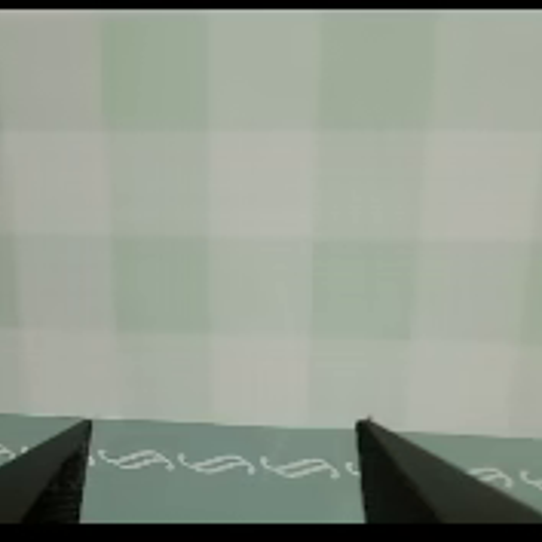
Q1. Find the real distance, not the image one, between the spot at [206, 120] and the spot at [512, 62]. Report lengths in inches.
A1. 4.3 in

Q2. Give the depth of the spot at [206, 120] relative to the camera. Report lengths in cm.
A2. 26.7 cm

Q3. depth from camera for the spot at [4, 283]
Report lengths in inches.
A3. 11.3 in

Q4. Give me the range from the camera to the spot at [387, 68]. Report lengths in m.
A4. 0.259 m

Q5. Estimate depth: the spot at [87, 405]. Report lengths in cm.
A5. 30.0 cm

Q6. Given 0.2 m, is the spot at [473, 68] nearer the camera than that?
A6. no

